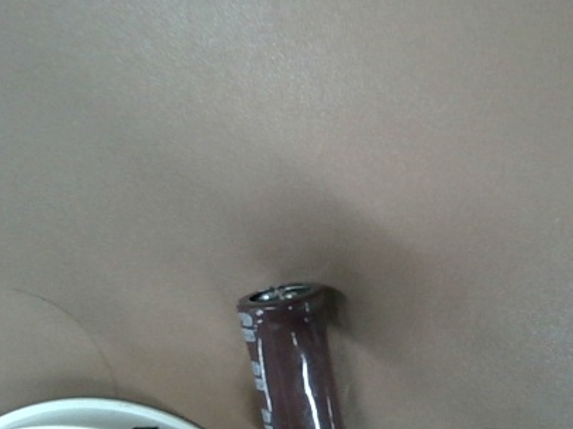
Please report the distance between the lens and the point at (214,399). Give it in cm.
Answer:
20.8 centimetres
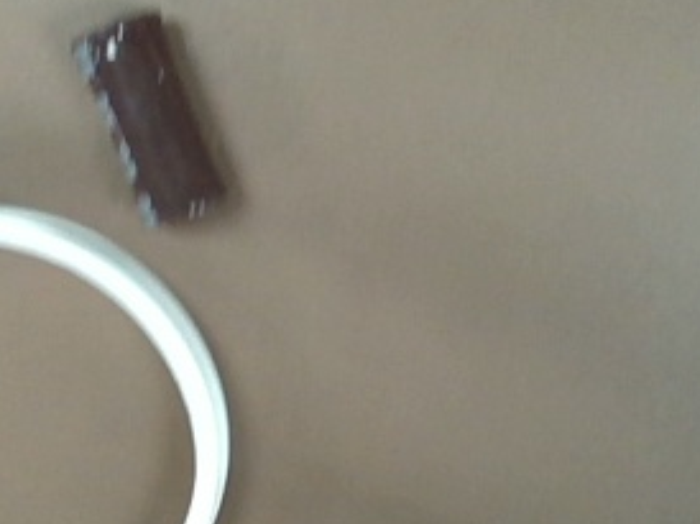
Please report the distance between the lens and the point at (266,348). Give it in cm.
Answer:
33.6 centimetres
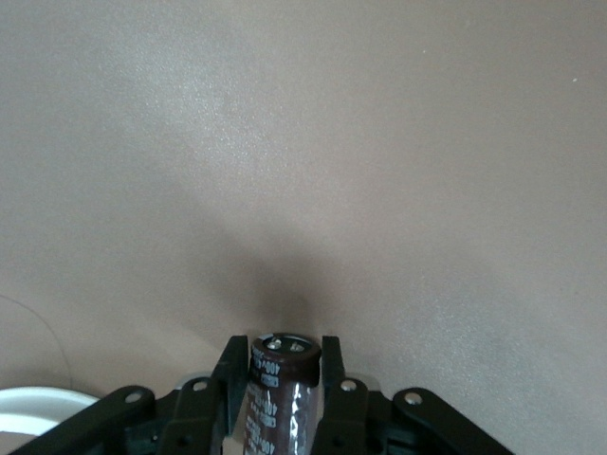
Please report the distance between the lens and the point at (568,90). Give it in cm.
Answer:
16.7 centimetres
